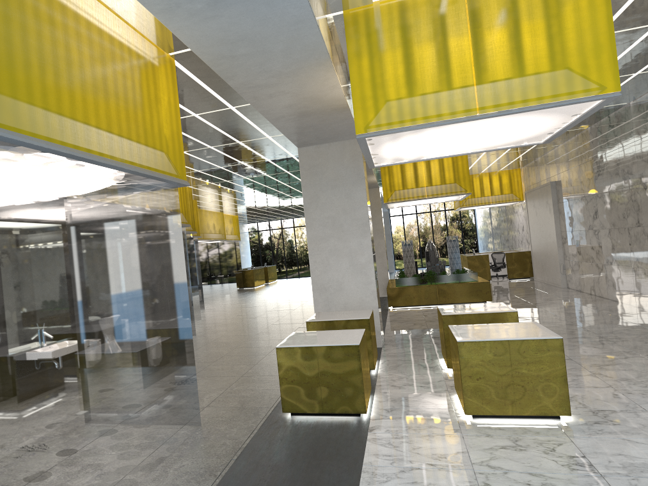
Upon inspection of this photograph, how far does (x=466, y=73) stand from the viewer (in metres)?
7.80

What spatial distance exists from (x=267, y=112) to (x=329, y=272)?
212 inches

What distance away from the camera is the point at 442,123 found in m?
7.83

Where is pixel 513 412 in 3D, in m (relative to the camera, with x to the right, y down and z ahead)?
(2.52, 2.35, 8.32)

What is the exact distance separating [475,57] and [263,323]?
1489cm

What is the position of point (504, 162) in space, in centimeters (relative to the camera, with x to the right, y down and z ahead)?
(823, -380, 2865)

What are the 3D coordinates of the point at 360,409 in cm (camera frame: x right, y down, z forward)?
(51, 252, 858)

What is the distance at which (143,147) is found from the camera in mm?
7089

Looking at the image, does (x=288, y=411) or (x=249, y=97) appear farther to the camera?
(x=249, y=97)

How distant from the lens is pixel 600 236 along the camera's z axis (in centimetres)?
2152

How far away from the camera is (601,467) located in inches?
265

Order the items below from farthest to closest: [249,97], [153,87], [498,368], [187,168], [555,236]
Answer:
[555,236] → [187,168] → [249,97] → [498,368] → [153,87]

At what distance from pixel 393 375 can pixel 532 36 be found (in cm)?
652

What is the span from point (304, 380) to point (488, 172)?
1030 inches

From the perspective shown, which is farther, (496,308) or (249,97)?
(496,308)

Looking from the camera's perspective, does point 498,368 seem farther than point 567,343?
No

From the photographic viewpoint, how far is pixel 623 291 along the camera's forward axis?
65.5 feet

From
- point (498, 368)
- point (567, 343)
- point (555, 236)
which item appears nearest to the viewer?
point (498, 368)

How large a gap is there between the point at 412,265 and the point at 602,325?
9.40 m

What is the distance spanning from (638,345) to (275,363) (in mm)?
7539

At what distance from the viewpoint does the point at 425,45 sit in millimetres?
7861

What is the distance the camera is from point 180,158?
844 cm

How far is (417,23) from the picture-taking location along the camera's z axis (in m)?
7.88
